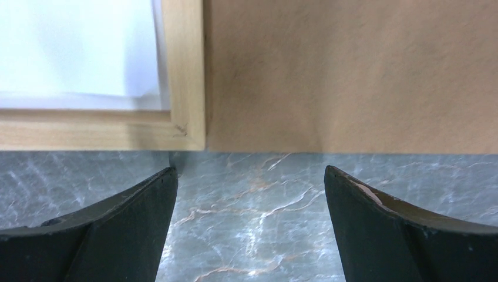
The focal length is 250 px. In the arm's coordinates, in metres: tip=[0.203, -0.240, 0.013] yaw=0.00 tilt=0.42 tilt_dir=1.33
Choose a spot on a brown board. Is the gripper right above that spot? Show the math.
Brown board: at (341, 76)
Spot straight below the gripper: (248, 167)
Gap right in the picture ≈ 0.049 m
Gap up in the picture ≈ 0.055 m
Picture right, in the arm's axes = (cos(yaw), sin(yaw)) = (cos(0.00), sin(0.00)) = (1.000, 0.000)
Picture up, in the arm's axes = (-sin(yaw), cos(yaw)) = (0.000, 1.000)
Move = gap right × picture right + gap up × picture up = 0.049 × (1.000, 0.000) + 0.055 × (0.000, 1.000) = (0.049, 0.055) m
New position = tip + move = (0.203, -0.240) + (0.049, 0.055) = (0.252, -0.185) m
Distance to move = √(0.049² + 0.055²) = 0.074 m
Lined up (within 0.02 m)? 0.074 ≥ 0.02, so no
